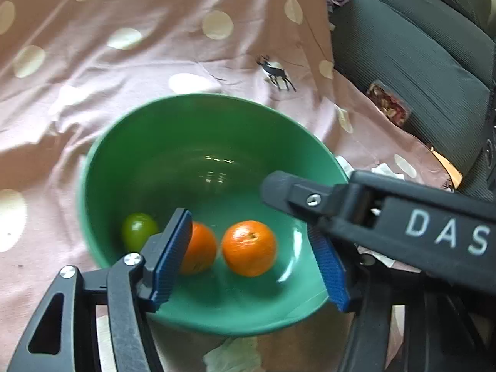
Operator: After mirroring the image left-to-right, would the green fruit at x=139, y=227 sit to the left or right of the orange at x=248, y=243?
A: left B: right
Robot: B
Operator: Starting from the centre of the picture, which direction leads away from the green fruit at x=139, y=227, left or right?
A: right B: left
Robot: A
